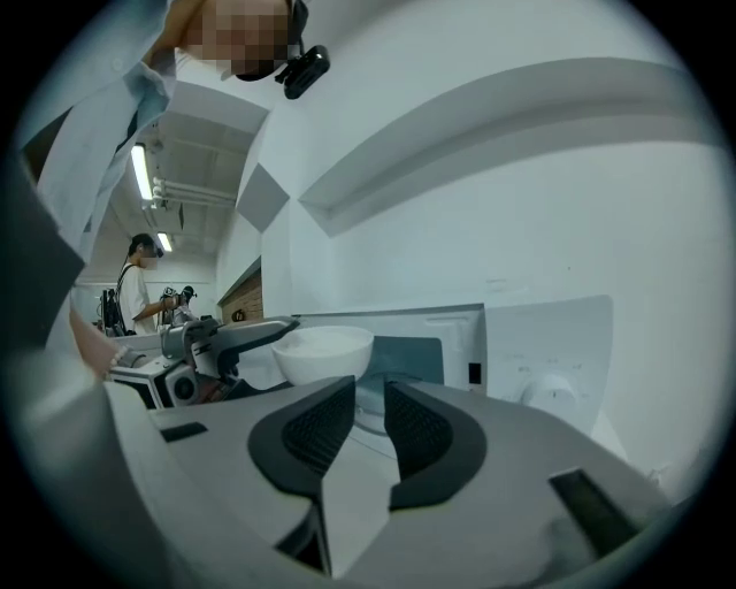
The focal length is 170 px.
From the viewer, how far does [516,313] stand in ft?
0.315

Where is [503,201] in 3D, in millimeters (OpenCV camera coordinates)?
(320, -217, 328)

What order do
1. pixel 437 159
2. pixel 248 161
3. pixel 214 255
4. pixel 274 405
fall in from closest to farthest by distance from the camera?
1. pixel 274 405
2. pixel 437 159
3. pixel 248 161
4. pixel 214 255

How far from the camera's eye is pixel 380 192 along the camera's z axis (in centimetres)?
56.0

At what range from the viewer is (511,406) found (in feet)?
0.185

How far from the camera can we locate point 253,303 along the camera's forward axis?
1.647 meters

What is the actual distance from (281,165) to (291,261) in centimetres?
43.2

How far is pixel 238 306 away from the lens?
2.188 metres

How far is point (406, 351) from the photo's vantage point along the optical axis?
0.472 m

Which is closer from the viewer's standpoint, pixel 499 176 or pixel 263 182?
pixel 499 176

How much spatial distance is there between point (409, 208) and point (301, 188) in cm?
43.9

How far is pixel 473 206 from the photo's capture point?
1.233 feet

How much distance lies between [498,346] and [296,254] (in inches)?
25.55

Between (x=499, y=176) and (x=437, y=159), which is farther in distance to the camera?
(x=437, y=159)

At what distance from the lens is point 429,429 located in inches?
2.50

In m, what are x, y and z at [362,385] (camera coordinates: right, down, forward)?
(-0.016, 0.230, 0.396)

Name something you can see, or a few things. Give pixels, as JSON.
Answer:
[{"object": "control panel", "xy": [553, 357]}, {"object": "bowl", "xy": [326, 350]}]

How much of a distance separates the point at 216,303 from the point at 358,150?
5.112m
